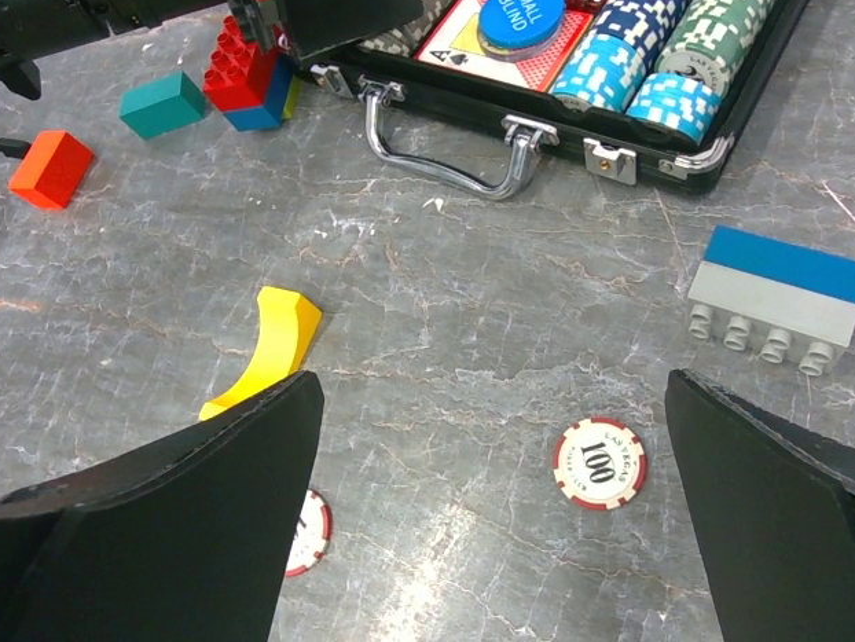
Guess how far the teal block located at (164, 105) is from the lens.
From where the picture was taken, the teal block located at (164, 105) is about 414mm away.
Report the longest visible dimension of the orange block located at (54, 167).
At full length, the orange block located at (54, 167) measures close to 56mm.
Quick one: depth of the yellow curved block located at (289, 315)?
The range from the camera to the yellow curved block located at (289, 315) is 311mm.
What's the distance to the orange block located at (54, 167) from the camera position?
From the lens, the orange block located at (54, 167) is about 415mm away.
